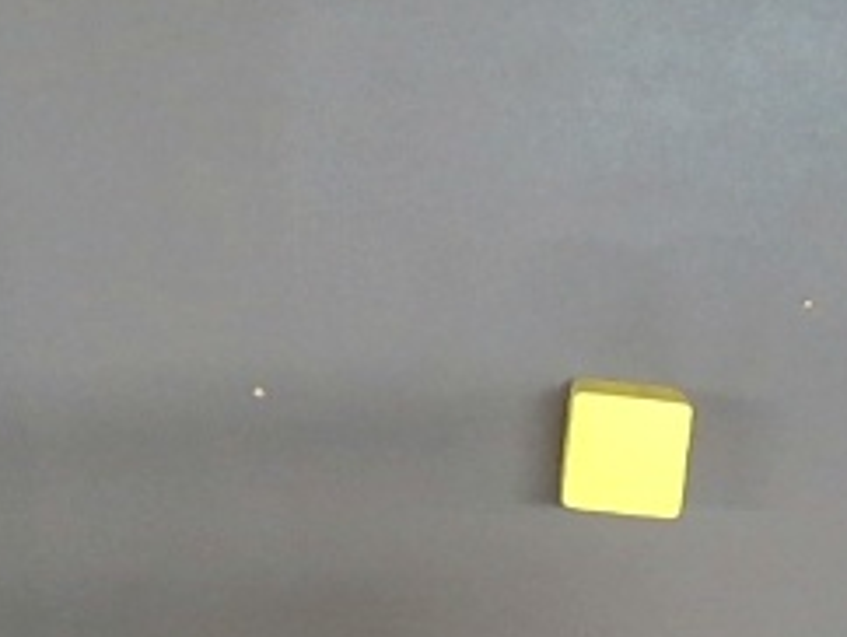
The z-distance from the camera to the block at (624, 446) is 56 cm.
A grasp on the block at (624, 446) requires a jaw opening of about 5 cm.
